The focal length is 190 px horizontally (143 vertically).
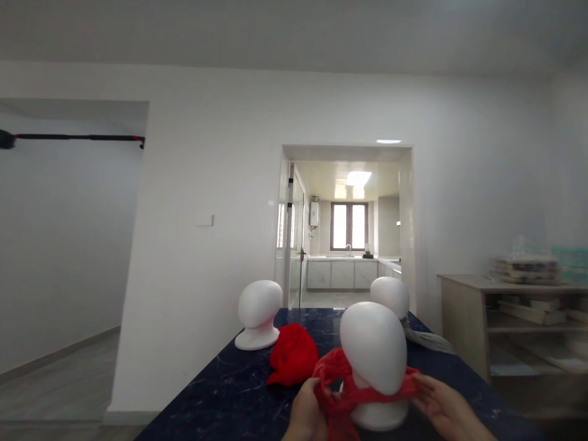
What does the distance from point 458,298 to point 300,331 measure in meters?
0.854

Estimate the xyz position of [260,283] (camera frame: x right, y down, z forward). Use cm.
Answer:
(-13.0, 34.3, 83.2)

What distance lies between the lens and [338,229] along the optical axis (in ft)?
15.522

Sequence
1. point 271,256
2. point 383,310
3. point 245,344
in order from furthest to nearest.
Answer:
point 271,256 → point 245,344 → point 383,310

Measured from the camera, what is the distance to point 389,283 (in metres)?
0.793

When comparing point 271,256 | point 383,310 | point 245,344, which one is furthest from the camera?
point 271,256

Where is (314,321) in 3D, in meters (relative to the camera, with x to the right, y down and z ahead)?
(0.099, 0.654, 0.917)

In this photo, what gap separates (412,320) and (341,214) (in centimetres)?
406.0

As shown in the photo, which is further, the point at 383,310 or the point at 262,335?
the point at 262,335

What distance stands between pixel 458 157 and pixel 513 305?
1.396 metres

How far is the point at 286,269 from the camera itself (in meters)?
1.505

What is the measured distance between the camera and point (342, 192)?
4.108 meters

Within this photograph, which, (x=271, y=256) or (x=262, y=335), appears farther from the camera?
(x=271, y=256)

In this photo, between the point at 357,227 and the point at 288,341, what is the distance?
14.001 feet

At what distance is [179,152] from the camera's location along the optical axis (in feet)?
4.526

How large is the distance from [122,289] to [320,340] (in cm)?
134.3

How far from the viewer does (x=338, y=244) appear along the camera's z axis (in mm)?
4848

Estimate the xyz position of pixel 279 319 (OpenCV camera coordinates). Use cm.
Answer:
(-6.7, 66.2, 98.5)

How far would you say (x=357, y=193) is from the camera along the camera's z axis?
13.820 feet

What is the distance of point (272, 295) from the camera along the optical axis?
2.570 feet

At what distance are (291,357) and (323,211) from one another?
161.70 inches

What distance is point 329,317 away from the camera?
955 mm
